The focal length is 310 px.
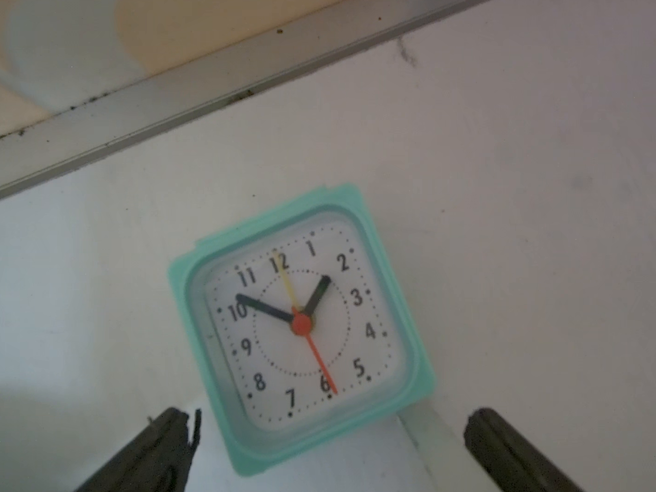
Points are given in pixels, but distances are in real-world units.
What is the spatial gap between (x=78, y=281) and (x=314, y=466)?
10.7 cm

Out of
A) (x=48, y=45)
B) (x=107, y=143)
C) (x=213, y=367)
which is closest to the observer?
(x=213, y=367)

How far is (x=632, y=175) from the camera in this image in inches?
4.85

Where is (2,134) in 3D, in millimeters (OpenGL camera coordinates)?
(-142, 46, -136)

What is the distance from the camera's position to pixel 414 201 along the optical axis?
0.394 ft

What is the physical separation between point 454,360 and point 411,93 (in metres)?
0.099

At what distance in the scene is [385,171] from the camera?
4.78 inches

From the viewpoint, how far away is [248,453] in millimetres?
85

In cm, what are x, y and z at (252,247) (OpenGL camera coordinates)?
(-2.4, -0.1, -9.7)

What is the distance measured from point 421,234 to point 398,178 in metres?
0.022

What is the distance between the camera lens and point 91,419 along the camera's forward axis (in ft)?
0.359

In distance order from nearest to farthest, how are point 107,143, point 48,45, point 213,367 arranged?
point 213,367
point 48,45
point 107,143

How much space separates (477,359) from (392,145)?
83mm

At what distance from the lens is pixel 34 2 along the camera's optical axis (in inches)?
3.89

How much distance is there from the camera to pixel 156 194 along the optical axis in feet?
0.391

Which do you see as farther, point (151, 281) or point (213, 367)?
point (151, 281)

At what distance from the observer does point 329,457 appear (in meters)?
0.109

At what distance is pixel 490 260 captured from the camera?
118 mm

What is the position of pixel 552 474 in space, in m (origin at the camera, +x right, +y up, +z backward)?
(0.049, -0.046, -0.066)

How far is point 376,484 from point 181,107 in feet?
0.531

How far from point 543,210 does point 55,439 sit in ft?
0.644

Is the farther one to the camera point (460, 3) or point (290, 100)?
point (460, 3)

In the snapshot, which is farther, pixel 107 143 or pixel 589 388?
pixel 107 143
